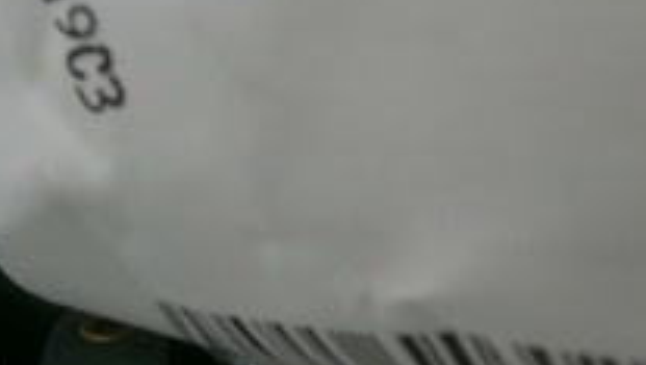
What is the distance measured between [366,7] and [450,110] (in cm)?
1.0

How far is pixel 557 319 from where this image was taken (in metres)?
0.05

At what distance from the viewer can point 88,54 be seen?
0.205ft

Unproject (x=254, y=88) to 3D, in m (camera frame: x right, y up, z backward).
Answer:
(-0.006, 0.008, -0.058)

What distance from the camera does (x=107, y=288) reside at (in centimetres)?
7.8

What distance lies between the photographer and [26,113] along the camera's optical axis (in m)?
0.07

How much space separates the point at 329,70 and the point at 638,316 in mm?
31

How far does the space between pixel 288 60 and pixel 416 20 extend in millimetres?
11

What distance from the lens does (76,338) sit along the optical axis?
0.258 feet

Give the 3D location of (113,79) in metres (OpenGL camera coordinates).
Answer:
(-0.020, 0.010, -0.063)

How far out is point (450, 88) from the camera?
5.2cm

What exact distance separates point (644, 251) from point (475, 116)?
16 mm

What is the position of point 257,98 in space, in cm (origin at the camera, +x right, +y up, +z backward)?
(-0.6, 0.7, -5.9)

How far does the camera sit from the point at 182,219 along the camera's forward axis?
2.65 inches

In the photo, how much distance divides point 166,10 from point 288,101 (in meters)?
0.01

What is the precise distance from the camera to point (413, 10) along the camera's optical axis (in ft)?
0.17

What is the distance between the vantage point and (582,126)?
50 mm
